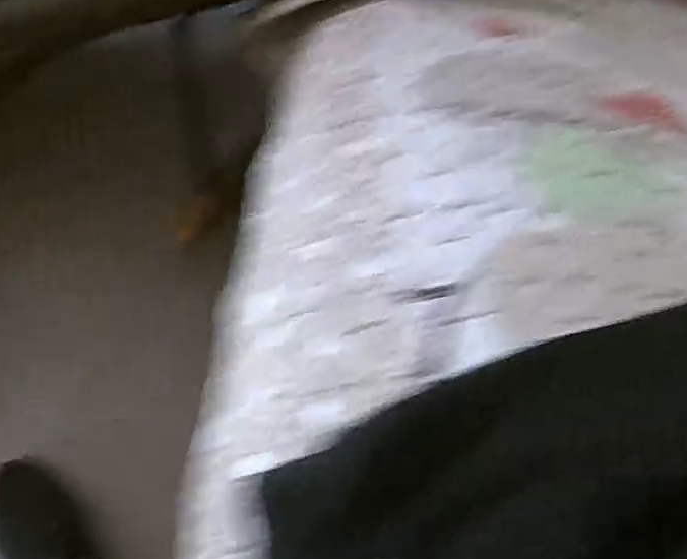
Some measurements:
What distance separates the spot at pixel x=180, y=360 from the camera (cm)? Just the number.
Answer:
61.0
is the spot at pixel x=320, y=19 closer than 81 cm to the camera
(Y/N)
Answer:
Y
Give me the range from the camera to the spot at pixel x=665, y=167. Use cm. Just the number.
Answer:
34.1
Is the spot at pixel x=127, y=125 more distant from the camera than 200 cm? (Y/N)
Answer:
N
I want to know how far the spot at pixel x=683, y=293 is from the camera. Use cm. Just the number.
Answer:
26.7
distance from camera to the spot at pixel x=664, y=89 (cm)? Just the number.
Answer:
41.6
How far off is the spot at pixel x=46, y=83 from the spot at pixel x=180, y=360 (cm)? Just the number.
Answer:
70.2
Estimate the camera's range to the spot at pixel x=46, y=83. Use cm. Just the number.
Answer:
100.9
